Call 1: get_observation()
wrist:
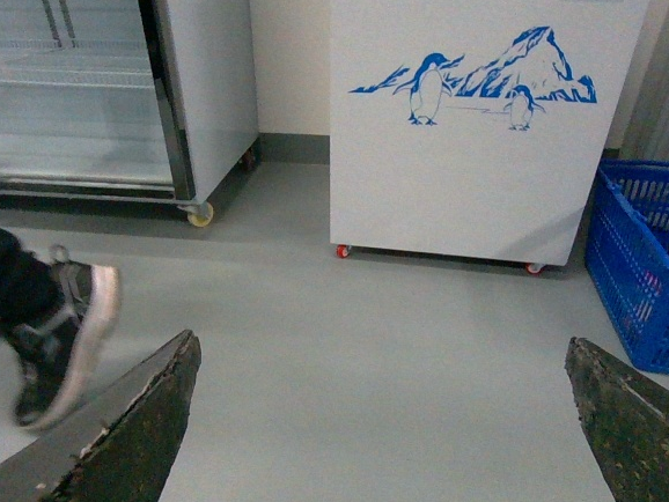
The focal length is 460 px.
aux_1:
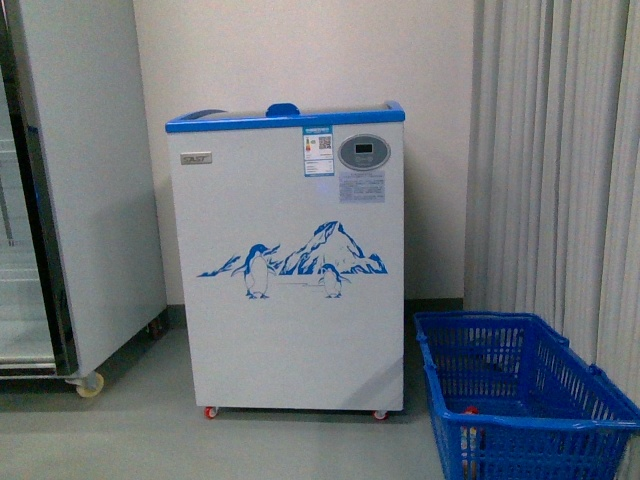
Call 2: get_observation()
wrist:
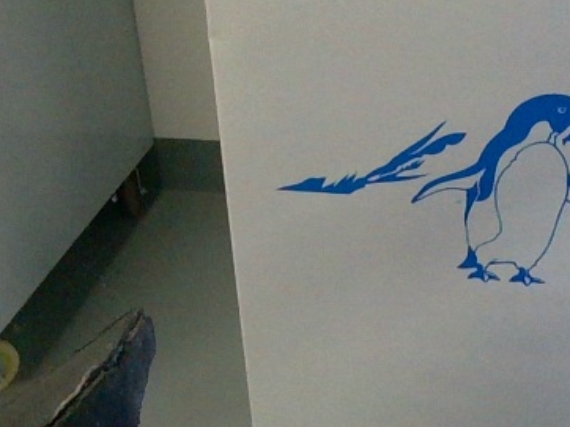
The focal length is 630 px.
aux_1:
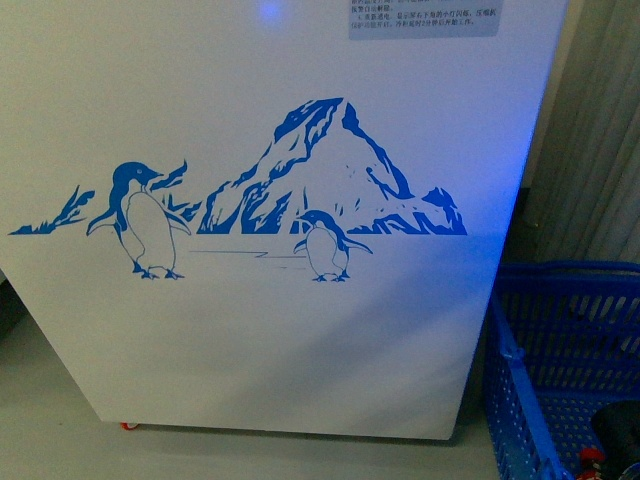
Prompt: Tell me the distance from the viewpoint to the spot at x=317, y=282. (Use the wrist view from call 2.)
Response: 43.0 cm

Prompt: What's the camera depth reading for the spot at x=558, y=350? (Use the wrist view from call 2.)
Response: 40.0 cm

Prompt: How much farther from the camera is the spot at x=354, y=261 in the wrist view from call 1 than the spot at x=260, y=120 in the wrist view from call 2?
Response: 63.9 cm

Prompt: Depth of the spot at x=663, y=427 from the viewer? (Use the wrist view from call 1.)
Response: 7.2 cm

